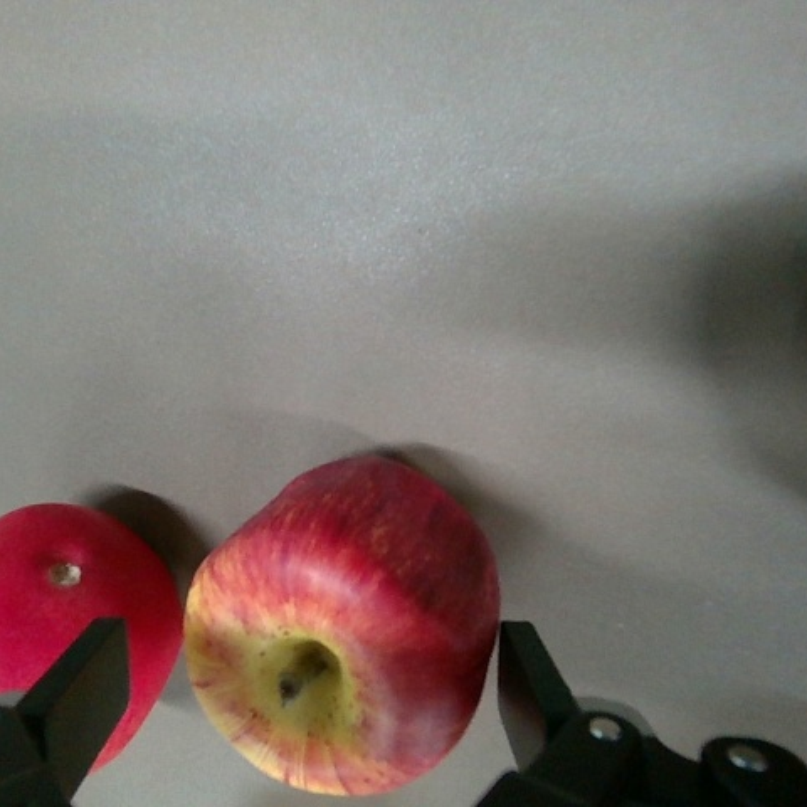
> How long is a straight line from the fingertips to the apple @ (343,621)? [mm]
45 millimetres.
